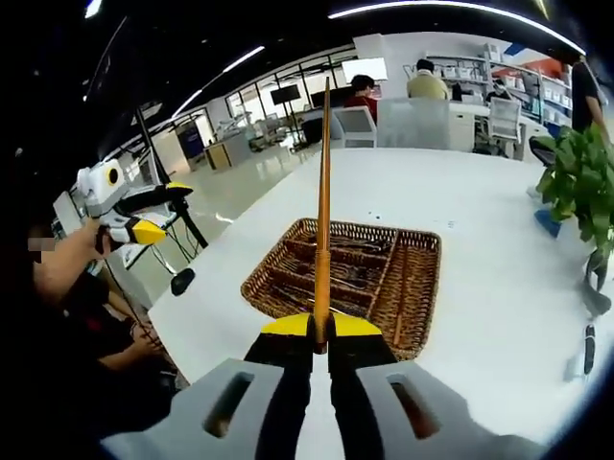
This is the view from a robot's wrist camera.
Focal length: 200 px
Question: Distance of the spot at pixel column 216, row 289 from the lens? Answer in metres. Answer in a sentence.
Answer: The spot at pixel column 216, row 289 is at a depth of 0.460 m.

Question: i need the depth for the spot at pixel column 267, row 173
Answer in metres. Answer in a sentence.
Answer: The spot at pixel column 267, row 173 has a depth from the camera of 3.571 m.

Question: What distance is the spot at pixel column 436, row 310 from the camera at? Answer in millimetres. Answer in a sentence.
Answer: The spot at pixel column 436, row 310 has a depth from the camera of 291 mm.

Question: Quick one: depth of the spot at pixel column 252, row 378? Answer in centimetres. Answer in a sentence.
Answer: The camera sees the spot at pixel column 252, row 378 at a depth of 5.1 cm.

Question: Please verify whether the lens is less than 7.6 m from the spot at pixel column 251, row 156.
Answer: yes

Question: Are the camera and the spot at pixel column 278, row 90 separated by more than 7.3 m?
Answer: no

